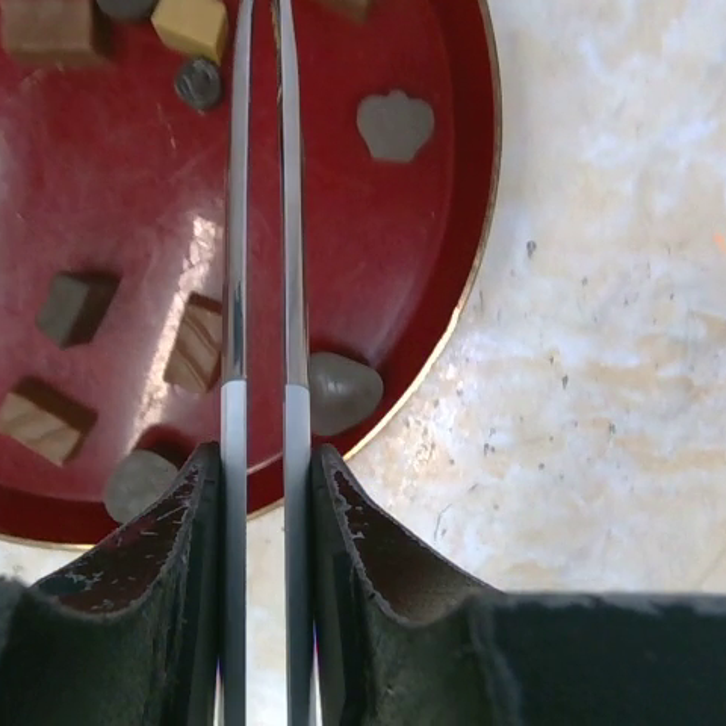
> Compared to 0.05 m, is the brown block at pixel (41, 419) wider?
no
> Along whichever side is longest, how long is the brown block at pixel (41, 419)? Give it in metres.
0.035
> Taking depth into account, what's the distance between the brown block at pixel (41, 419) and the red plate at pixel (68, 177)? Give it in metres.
0.095
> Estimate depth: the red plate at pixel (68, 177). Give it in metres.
0.252
